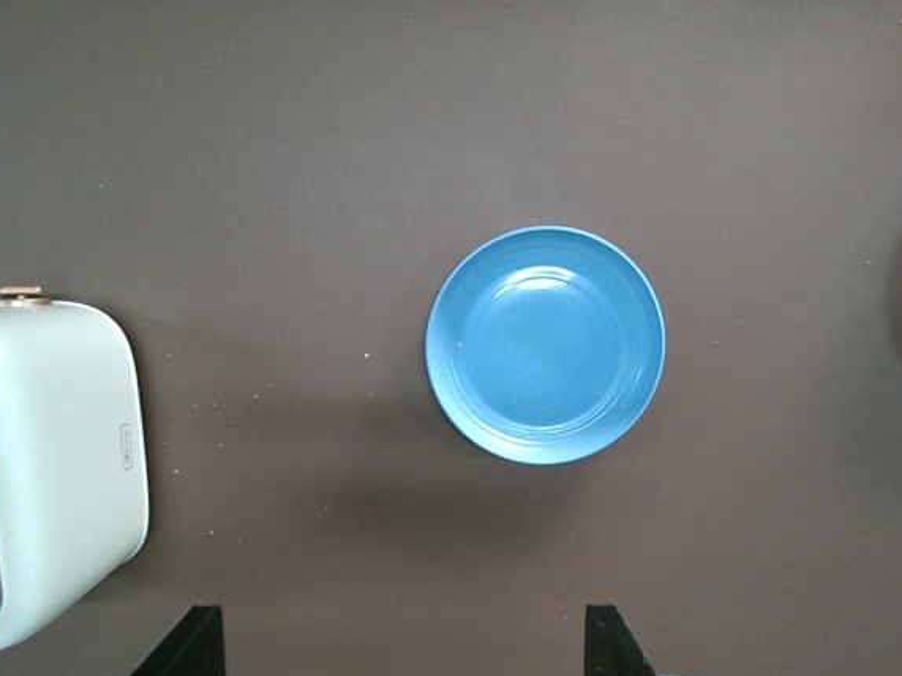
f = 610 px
How far must I translate sideways so my jaws align with the blue plate at 545,343, in centimeters? Format: JSON Use signs: + is right.
Answer: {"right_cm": 9.5}
Give the along-axis distance from the fingertip plane to the white toaster at 46,458. [centimeters] Format: JSON
Answer: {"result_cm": 22.9}
In the gripper frame, how far must I translate up or down so I'm aligned with the blue plate at 545,343, in centimeters? Format: JSON Count down as positive.
Answer: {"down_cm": -6.6}
By how much should the gripper move forward to bring its tips level with the blue plate at 545,343, in centimeters? Format: JSON
Answer: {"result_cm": 36.6}
Relative to the TCP, is the white toaster at 46,458 off to the right? Format: JSON
Answer: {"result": false}
